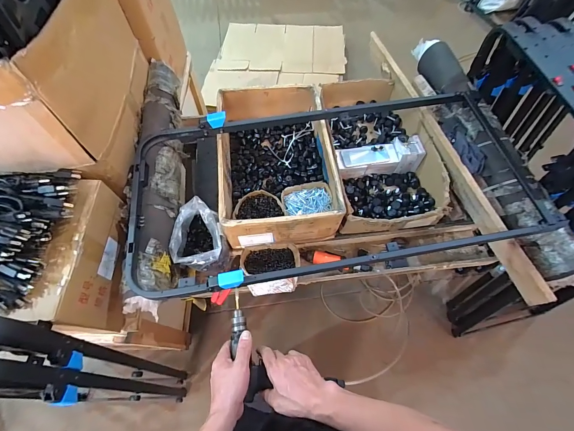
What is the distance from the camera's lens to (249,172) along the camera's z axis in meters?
1.012

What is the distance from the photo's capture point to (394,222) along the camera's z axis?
81.9 cm

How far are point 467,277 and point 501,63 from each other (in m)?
1.108

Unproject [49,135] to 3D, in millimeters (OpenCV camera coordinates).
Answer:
(-519, -174, 619)

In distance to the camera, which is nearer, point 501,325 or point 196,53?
point 501,325

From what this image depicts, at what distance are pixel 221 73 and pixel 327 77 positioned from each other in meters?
0.802

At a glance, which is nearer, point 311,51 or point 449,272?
point 449,272

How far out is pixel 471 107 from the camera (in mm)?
913

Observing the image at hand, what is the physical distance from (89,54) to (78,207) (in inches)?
14.16

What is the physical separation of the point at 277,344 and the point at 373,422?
3.566 ft

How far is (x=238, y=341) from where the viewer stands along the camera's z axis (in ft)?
1.882

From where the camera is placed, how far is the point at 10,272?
1.852 ft

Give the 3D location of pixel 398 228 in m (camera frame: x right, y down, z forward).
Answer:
(0.343, 0.040, 0.874)

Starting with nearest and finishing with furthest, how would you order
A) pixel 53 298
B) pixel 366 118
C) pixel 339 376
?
pixel 53 298 < pixel 366 118 < pixel 339 376

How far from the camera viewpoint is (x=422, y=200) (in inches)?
37.04

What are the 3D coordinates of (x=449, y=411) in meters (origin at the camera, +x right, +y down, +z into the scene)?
(0.776, 0.936, 1.356)

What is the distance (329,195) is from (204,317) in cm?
93.9

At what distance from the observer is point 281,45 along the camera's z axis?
7.674 feet

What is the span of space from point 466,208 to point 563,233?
236 millimetres

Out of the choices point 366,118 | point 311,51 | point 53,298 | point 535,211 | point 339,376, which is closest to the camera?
point 53,298

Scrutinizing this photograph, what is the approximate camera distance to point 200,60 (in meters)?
2.400

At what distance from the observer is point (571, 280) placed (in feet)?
2.401
